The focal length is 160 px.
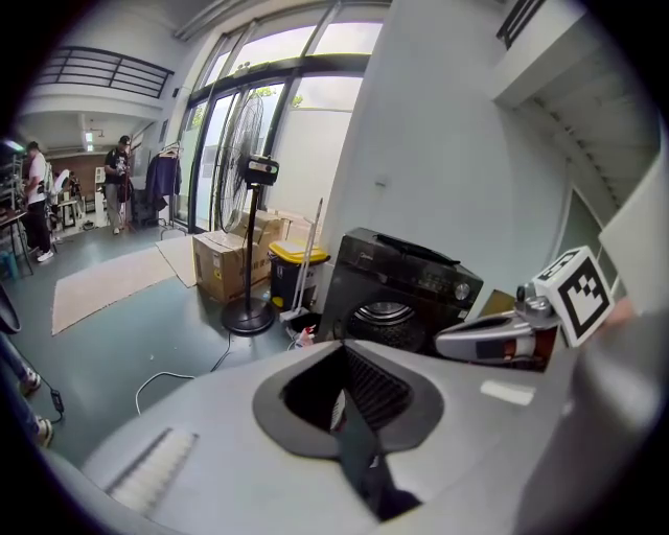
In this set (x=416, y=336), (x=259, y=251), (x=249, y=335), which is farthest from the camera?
(x=259, y=251)

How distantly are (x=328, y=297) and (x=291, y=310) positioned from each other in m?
0.69

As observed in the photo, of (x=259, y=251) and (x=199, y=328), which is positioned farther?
(x=259, y=251)

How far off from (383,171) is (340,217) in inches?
19.44

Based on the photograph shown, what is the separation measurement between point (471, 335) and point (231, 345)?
1153mm

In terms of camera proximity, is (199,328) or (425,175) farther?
(425,175)

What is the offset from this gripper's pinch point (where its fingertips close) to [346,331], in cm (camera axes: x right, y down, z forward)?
(3.6, 24.9, 58.0)

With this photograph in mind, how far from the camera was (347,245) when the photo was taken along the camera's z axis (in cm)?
56.3

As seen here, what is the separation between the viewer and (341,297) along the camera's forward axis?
0.63 meters

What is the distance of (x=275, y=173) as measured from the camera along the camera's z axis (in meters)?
0.77

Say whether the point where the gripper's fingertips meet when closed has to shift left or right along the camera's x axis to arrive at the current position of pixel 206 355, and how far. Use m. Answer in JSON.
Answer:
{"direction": "left", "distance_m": 0.771}

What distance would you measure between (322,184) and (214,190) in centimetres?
169.2

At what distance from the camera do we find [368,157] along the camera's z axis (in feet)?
3.48

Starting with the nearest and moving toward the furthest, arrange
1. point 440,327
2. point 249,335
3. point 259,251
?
point 440,327, point 249,335, point 259,251

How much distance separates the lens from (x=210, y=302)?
1074 millimetres

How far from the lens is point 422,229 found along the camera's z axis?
1112mm

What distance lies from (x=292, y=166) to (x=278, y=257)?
1087 millimetres

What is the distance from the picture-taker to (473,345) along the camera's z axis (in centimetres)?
10.8

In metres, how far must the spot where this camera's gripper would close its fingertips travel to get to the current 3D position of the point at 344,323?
0.60

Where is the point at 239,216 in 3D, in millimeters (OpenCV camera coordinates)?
(-912, -464, 1306)

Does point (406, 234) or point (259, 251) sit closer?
point (406, 234)

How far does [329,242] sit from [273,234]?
1.831 feet

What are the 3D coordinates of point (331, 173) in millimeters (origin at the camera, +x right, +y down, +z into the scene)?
(-49, -891, 1388)

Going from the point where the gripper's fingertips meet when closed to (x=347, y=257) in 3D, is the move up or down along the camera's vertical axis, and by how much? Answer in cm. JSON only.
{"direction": "up", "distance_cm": 8.5}

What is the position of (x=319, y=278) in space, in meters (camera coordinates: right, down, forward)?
(-0.146, 0.103, 1.290)

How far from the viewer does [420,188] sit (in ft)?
3.38

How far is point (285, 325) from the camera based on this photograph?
1.10m
